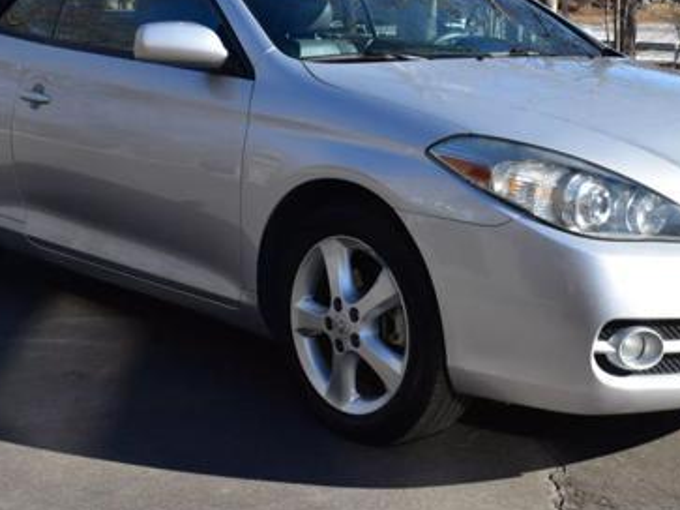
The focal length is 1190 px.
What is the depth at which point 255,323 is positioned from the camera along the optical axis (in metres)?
3.85

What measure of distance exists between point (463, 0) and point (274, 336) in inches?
63.7

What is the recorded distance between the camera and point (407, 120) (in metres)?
3.31

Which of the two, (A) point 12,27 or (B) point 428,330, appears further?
(A) point 12,27

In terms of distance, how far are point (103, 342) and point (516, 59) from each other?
6.31 ft

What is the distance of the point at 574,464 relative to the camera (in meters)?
3.47

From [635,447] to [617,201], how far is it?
92 centimetres

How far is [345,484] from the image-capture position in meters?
3.34

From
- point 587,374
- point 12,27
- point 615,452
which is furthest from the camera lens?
point 12,27

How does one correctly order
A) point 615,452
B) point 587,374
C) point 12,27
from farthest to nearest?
point 12,27 > point 615,452 > point 587,374

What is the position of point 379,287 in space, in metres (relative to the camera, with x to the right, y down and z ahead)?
(0.11, 0.09, 3.39)

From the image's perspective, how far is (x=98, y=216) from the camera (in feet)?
14.3

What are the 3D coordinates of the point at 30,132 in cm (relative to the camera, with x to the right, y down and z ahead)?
(-119, -47, 464)

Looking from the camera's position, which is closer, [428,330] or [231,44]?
[428,330]

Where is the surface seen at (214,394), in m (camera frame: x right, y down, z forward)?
(-0.42, 0.47, 4.08)

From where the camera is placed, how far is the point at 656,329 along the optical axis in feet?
9.83

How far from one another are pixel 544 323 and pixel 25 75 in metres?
2.60

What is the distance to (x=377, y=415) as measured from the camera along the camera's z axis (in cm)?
344

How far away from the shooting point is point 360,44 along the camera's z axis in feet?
13.0

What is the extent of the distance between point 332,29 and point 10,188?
161 centimetres

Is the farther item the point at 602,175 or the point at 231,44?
the point at 231,44

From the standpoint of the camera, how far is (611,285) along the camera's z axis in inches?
115

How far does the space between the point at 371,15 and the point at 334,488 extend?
170cm
